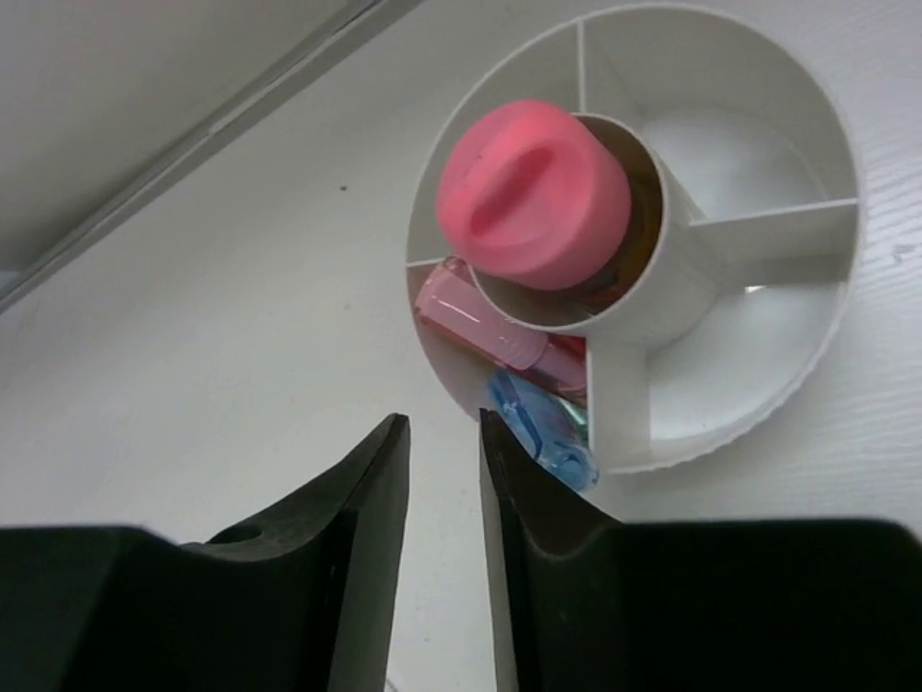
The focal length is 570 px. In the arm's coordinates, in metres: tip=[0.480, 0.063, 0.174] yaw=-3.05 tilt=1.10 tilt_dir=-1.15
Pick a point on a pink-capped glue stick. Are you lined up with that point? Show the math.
Pink-capped glue stick: pixel (450, 306)
Spot straight below the gripper: (530, 423)
Error right in the picture ≈ -0.027 m
Error up in the picture ≈ 0.042 m
Picture right, in the arm's axes = (cos(yaw), sin(yaw)) = (cos(-3.05), sin(-3.05)) = (-0.996, -0.091)
Picture up, in the arm's axes = (-sin(yaw), cos(yaw)) = (0.091, -0.996)
Move = error right × picture right + error up × picture up = -0.027 × (-0.996, -0.091) + 0.042 × (0.091, -0.996) = (0.031, -0.039) m
Goal = tip + move = (0.480, 0.063) + (0.031, -0.039) = (0.511, 0.024) m
Length of the move = √(0.031² + (-0.039)²) = 0.050 m
Lined up (within 0.02 m)? 0.050 ≥ 0.02, so no
